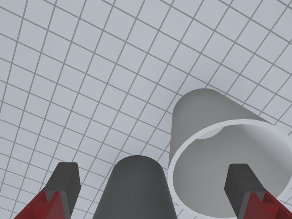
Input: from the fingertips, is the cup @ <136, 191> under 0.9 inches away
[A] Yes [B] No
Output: B
